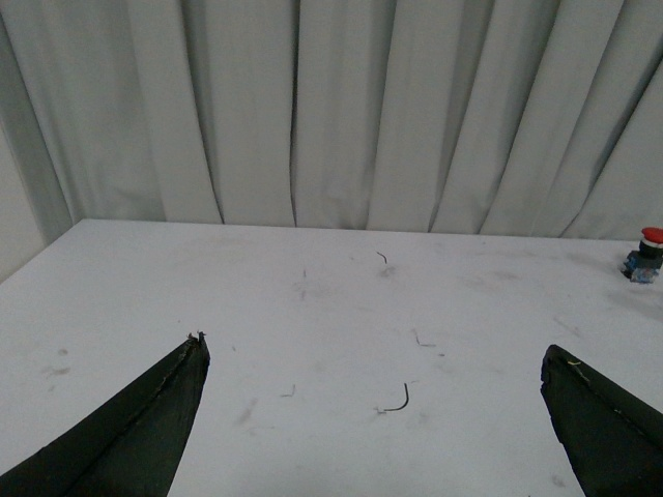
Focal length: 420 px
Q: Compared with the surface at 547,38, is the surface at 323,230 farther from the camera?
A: yes
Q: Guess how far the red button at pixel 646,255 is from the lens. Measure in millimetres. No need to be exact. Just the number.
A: 579
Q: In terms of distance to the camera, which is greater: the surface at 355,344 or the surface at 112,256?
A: surface at 112,256
